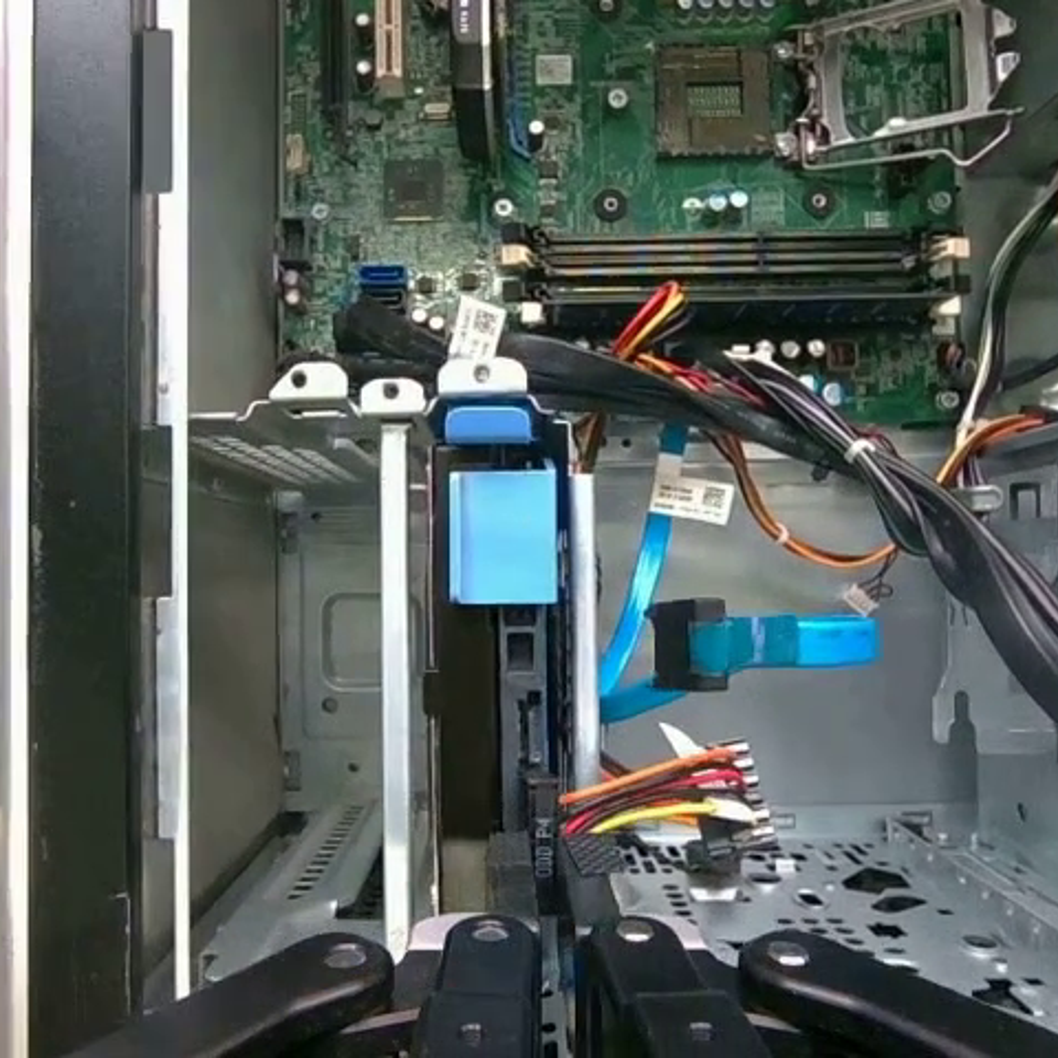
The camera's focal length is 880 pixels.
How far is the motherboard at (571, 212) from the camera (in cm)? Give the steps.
Physical span ≈ 24.5 cm
Edges: (283, 212), (955, 212)
Span in the image = 955 − 283 = 672 px
Distance = focal length × physical span / span in the image = 880 × 24.5 / 672 = 32.1 cm
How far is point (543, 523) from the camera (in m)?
0.174
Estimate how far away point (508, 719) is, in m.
0.177
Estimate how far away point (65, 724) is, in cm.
15.6
